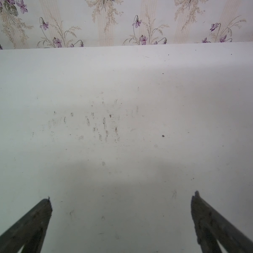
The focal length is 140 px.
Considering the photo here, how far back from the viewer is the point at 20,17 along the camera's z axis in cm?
32.1

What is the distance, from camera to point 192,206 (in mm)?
97

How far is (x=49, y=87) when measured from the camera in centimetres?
26.7

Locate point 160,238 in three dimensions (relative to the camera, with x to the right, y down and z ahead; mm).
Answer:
(34, 105, 145)

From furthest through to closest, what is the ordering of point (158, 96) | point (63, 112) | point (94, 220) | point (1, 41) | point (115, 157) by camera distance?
point (1, 41)
point (158, 96)
point (63, 112)
point (115, 157)
point (94, 220)

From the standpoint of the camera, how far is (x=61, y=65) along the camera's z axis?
30.8 centimetres

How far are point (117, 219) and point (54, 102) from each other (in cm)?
20.0

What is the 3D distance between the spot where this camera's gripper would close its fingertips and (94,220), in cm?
7.7

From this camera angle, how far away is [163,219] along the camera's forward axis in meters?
0.15

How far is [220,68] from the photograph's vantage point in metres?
0.32

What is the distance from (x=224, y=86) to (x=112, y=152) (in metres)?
0.25

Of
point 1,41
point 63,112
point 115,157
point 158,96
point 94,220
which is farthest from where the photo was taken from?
point 1,41

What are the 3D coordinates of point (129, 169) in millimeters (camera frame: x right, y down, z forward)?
(4, 51, 183)

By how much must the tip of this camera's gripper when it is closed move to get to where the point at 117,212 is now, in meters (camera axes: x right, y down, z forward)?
(-0.007, 0.039, 0.060)

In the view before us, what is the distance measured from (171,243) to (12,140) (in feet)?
0.77

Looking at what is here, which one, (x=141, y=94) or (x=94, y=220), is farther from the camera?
(x=141, y=94)

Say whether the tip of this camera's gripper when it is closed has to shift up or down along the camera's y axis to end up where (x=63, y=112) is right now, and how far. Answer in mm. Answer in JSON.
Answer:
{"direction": "up", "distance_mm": 72}

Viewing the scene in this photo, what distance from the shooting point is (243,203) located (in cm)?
16.6

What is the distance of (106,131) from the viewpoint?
0.709 ft

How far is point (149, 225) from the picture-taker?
15.0 cm

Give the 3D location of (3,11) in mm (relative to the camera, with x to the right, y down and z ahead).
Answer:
(-280, -246, 309)

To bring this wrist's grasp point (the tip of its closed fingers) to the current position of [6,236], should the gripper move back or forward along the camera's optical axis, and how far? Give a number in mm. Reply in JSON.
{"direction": "back", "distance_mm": 33}

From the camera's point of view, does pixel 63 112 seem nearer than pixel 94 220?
No

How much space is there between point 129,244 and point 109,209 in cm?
3.6

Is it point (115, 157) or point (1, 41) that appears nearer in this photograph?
point (115, 157)

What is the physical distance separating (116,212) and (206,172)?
12.0cm

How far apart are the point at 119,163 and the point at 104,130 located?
55 millimetres
